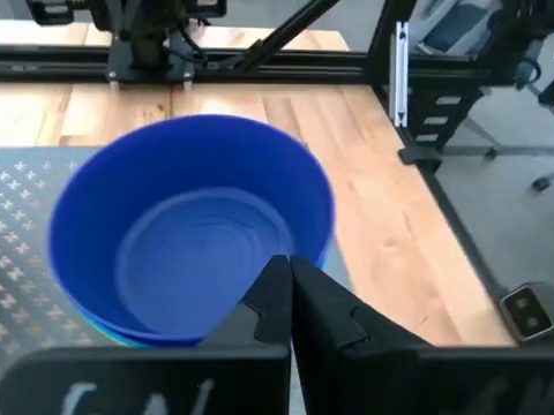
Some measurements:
For this photo, is the spot at (143, 340) or the spot at (387, 253) closer to the camera? Reply in plain English. The spot at (143, 340) is the nearer one.
For this photo, is the spot at (544, 289) or the spot at (186, 85) closer to the camera? Reply in plain English. The spot at (544, 289) is the nearer one.
For this photo, is the spot at (223, 52) or the spot at (210, 176) closer to the camera? Reply in plain English. The spot at (210, 176) is the nearer one.
